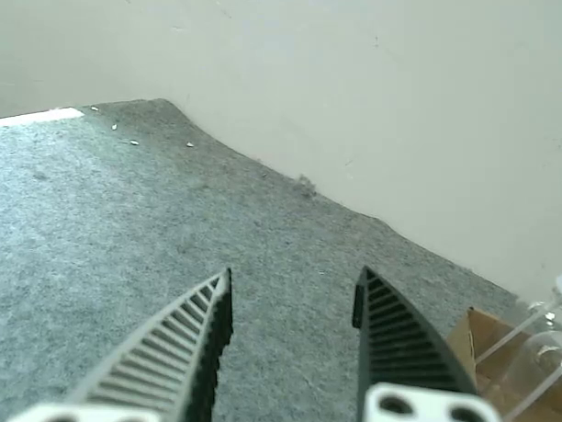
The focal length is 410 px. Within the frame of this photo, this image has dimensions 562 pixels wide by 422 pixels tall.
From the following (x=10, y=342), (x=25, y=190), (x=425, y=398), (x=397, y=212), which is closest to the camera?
(x=425, y=398)

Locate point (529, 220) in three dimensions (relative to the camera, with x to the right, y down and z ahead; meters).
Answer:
(0.249, 0.009, 0.419)

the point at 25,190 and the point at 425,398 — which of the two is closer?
the point at 425,398

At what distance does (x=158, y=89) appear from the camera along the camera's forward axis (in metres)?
0.58

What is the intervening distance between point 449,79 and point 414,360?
38.0cm

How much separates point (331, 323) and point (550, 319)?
144 millimetres

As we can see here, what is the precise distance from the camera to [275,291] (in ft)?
1.09

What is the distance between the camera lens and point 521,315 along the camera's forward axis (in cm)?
26.7

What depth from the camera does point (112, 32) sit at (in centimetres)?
58.0

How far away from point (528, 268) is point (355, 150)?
0.22 meters

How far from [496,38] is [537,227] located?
18.8 cm

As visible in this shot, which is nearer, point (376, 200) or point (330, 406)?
point (330, 406)

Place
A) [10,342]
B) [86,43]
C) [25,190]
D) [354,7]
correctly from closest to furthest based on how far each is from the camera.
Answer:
[10,342], [25,190], [354,7], [86,43]

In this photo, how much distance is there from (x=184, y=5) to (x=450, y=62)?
0.32 meters

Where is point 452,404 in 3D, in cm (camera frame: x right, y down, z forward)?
(3.1, 3.5, 7.4)

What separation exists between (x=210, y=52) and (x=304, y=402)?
0.42 metres

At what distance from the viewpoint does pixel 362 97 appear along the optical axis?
45.2 centimetres

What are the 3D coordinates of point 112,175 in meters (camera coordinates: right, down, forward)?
(-0.167, -0.035, 0.410)

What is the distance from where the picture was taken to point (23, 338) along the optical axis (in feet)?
0.78

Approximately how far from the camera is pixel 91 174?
401mm

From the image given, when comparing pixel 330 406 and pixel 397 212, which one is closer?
pixel 330 406

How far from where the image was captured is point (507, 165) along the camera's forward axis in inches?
16.20

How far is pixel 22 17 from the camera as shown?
653 mm
